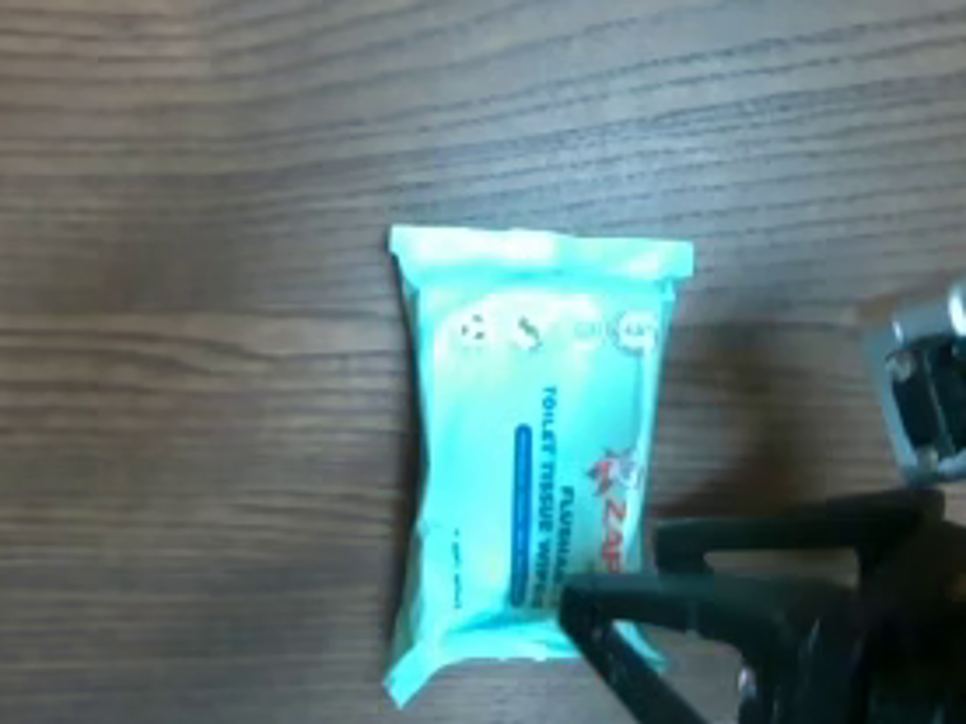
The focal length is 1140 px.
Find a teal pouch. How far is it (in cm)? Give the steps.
Pixel: (533, 306)
Opposite edges: (537, 660), (540, 233)
Size in pixels = √((540 - 537)² + (660 - 233)²) = 427 px
True size ≈ 12.1 cm
Depth = focal length · true size / size in pixels = 1140 · 12.1 / 427 = 32.3 cm
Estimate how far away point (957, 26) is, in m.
0.37
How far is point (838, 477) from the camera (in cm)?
35.3
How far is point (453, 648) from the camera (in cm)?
31.1
